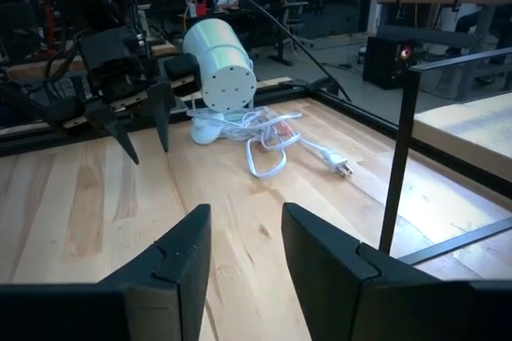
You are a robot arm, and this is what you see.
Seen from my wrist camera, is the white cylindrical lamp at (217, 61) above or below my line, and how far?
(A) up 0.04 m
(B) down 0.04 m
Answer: (A)
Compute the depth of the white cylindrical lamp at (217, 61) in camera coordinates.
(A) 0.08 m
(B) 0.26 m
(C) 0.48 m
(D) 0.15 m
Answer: (C)
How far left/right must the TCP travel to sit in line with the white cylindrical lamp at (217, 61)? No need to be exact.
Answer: left 0.02 m
